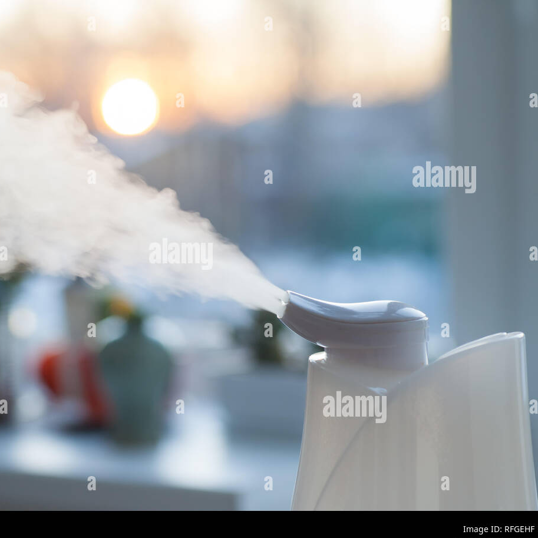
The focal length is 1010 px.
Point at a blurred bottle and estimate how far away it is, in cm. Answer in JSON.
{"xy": [135, 382], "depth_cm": 136.4}
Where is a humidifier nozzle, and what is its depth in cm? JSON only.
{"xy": [355, 322], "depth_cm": 80.6}
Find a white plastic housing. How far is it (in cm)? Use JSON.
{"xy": [421, 433], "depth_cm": 80.2}
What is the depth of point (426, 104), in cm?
133.3
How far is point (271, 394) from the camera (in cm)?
138.8
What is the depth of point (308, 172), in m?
1.388
